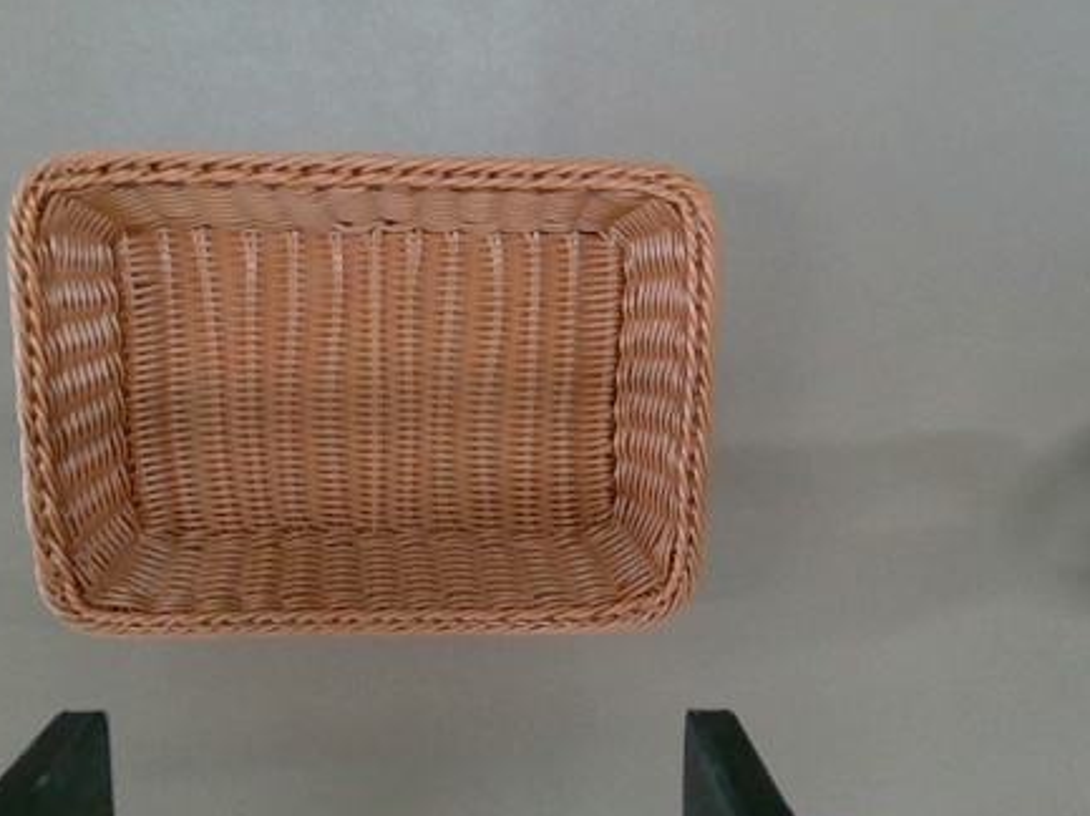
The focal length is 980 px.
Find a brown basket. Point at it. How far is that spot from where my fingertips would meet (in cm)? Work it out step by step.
Where the fingertips would meet: pixel (399, 732), depth ~ 16.4 cm
Brown basket: pixel (338, 391), depth ~ 54.2 cm
Ahead = object depth - fingertip depth = 54.2 - 16.4 = 37.8 cm
Right of the fingertips ~ -5.8 cm
Down from the fingertips ~ -4.7 cm
Distance = sqrt(ahead**2 + right**2 + down**2) = sqrt(37.8**2 + (-5.8)**2 + (-4.7)**2) = 38.5 cm
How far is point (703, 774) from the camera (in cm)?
13.5
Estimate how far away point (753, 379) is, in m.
0.562
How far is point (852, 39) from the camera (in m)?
0.531
